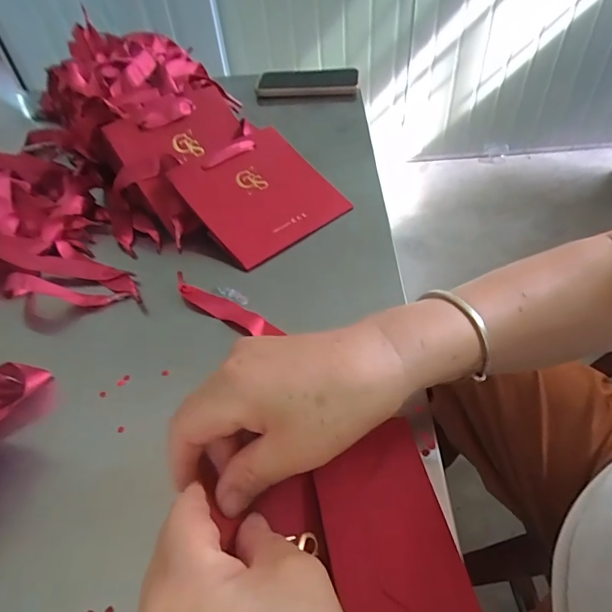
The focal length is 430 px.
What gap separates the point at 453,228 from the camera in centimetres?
171.1

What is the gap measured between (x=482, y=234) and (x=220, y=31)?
1.19 meters

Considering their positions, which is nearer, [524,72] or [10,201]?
[10,201]

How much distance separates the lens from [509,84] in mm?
1901

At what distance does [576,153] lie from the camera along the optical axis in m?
1.96

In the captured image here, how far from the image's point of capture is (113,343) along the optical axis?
1.204 ft

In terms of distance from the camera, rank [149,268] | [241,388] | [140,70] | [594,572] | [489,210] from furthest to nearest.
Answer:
[489,210]
[140,70]
[149,268]
[594,572]
[241,388]

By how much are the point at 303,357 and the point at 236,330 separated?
0.508ft

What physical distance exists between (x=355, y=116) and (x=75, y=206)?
386mm

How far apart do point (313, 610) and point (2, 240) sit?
43.3 cm

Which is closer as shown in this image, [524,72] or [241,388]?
[241,388]

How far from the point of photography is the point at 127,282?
0.39m

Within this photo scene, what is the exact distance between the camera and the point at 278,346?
0.20 meters

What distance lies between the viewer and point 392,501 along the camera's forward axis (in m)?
0.25

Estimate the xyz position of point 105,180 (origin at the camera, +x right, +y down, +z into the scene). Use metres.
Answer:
(-0.233, -0.146, 0.494)

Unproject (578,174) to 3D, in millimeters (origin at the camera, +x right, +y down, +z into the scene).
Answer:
(1211, -583, 1891)

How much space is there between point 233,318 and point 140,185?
19.3cm

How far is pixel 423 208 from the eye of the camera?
5.890ft

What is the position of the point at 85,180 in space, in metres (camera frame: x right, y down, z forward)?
(-0.251, -0.143, 0.485)

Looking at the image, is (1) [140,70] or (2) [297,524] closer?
(2) [297,524]

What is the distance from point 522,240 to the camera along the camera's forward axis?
1702 millimetres

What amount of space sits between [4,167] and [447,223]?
60.78 inches

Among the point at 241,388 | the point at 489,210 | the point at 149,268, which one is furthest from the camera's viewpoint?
the point at 489,210
